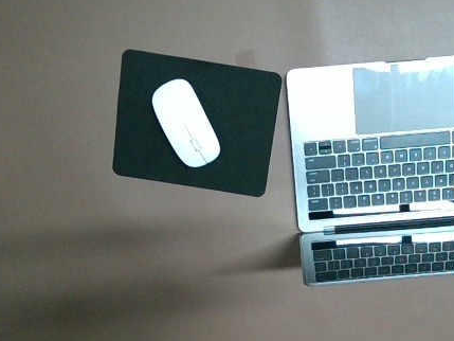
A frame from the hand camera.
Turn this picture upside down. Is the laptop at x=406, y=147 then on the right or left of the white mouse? left
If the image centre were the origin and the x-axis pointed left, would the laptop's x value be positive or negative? negative
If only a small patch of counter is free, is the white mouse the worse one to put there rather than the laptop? no
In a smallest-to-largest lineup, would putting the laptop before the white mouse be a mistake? yes
